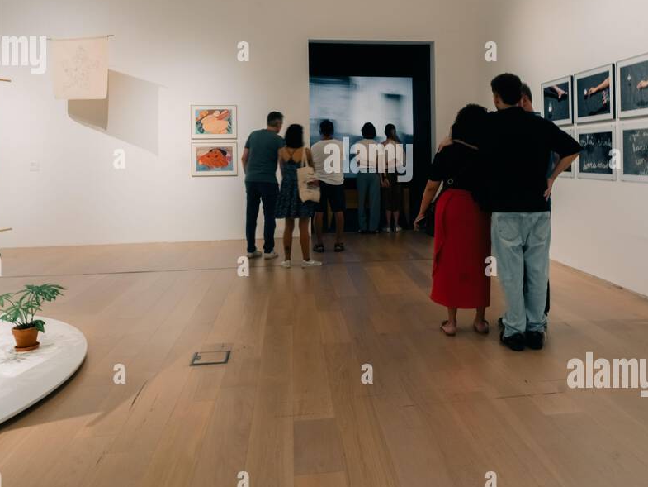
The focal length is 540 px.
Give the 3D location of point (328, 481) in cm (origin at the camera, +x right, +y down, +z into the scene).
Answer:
(3, 91, 218)

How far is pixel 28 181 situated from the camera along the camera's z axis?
8757 mm

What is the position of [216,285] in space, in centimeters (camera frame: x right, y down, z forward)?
(-109, 42, 574)

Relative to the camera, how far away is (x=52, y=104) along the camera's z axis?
340 inches

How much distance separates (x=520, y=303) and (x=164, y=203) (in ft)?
21.9

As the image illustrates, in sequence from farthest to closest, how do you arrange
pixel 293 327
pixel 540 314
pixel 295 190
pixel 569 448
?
pixel 295 190 → pixel 293 327 → pixel 540 314 → pixel 569 448

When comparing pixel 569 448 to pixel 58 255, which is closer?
pixel 569 448

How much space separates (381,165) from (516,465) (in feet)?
23.8

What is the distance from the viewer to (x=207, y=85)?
28.6 feet

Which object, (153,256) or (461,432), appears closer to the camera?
(461,432)

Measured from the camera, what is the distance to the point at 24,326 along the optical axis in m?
3.83

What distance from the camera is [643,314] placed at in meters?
4.13

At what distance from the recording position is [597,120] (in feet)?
17.0

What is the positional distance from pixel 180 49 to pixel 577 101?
612 centimetres

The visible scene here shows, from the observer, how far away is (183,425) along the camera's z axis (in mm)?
2740

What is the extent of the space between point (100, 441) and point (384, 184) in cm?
729

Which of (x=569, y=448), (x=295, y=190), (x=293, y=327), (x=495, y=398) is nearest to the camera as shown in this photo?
(x=569, y=448)

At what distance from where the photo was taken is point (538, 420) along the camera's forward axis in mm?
2567

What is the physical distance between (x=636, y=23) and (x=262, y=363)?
4.23 metres

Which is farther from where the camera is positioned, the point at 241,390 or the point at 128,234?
the point at 128,234

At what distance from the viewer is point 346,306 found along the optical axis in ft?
15.6

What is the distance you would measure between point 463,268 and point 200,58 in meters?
6.56

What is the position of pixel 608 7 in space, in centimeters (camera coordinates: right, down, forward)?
(275, -227, 484)
